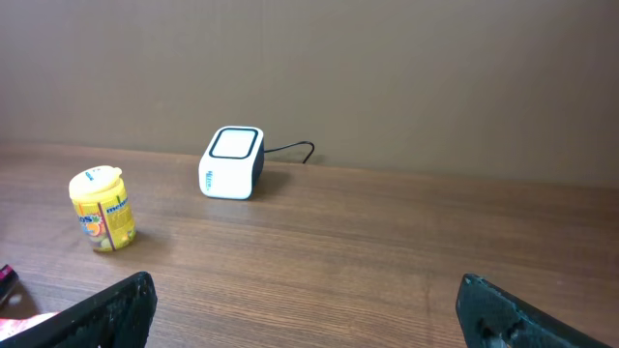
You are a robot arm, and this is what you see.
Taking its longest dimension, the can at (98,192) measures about 0.104 metres.
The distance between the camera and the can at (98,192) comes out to 0.363 metres.
